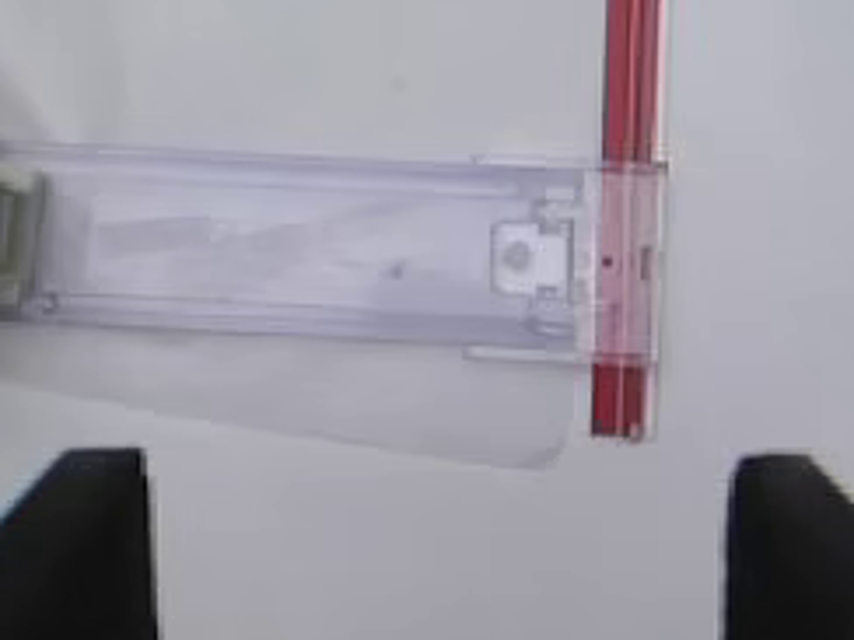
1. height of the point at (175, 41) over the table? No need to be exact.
0 centimetres
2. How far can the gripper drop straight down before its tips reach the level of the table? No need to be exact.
20 centimetres
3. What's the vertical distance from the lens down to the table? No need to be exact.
32 centimetres
